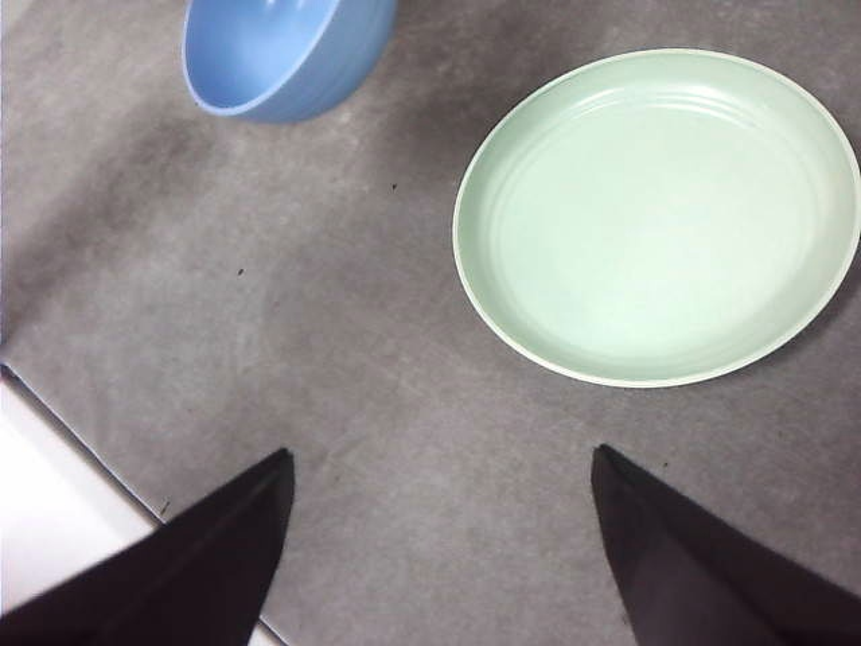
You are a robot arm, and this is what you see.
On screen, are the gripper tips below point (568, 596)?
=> no
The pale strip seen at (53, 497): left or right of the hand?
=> left
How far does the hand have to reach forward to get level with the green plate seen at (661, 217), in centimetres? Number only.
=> 22.9
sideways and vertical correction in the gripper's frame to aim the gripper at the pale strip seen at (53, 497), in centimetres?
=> 25.5 left, then 18.1 down
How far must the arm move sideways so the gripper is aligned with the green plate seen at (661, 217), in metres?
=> 0.121 right
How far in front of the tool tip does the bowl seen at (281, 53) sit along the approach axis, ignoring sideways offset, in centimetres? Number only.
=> 28.5
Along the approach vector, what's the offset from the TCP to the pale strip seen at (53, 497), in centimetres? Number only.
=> 22.7
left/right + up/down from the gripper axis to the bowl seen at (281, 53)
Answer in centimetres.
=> 9.4 left, then 8.9 up
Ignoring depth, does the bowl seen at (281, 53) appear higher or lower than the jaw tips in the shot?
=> higher
